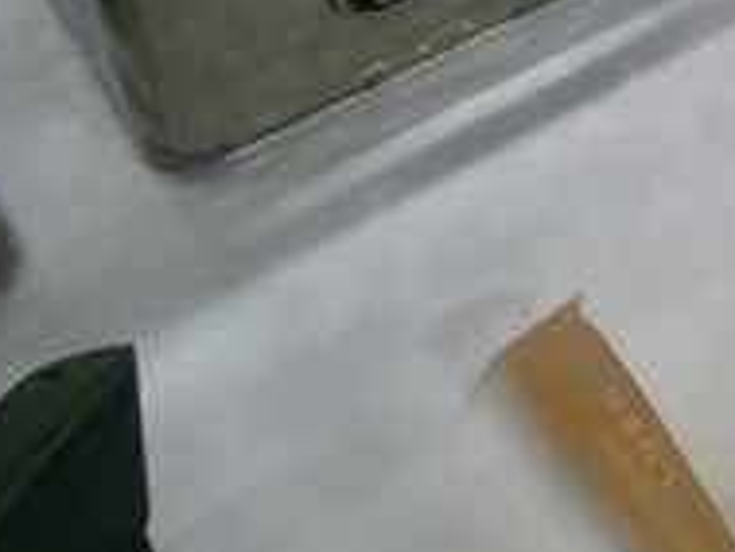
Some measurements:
- How far away from the viewer does the spot at pixel 472,538 sit?
(1) 0.096 metres (2) 0.149 metres
- (2)
- Judging from the image, how far is the spot at pixel 316,184 from the spot at pixel 631,301?
(1) 0.067 metres (2) 0.122 metres (3) 0.221 metres (4) 0.037 metres
- (1)
- What's the depth of the spot at pixel 75,211 in this frame?
(1) 0.235 metres (2) 0.076 metres (3) 0.111 metres (4) 0.161 metres
- (4)
